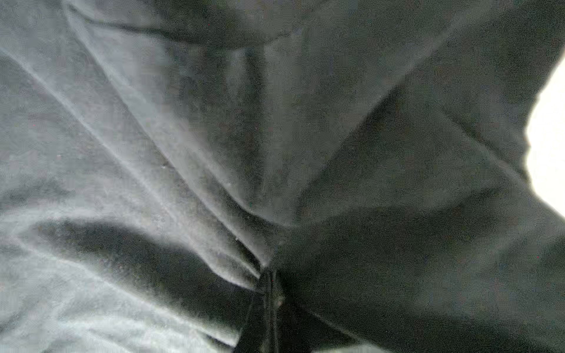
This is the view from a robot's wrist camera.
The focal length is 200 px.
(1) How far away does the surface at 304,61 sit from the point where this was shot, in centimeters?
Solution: Depth: 7.6 centimeters.
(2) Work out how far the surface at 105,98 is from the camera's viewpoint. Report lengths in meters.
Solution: Its depth is about 0.079 meters.
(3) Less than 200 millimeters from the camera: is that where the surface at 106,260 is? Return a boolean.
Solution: True
